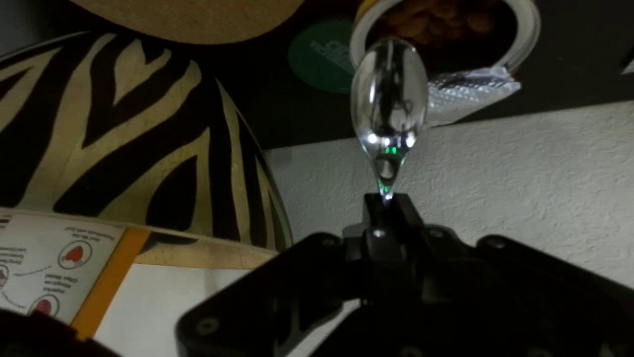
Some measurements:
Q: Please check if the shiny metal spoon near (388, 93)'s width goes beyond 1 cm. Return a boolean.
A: True
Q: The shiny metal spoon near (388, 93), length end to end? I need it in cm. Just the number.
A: 7.0
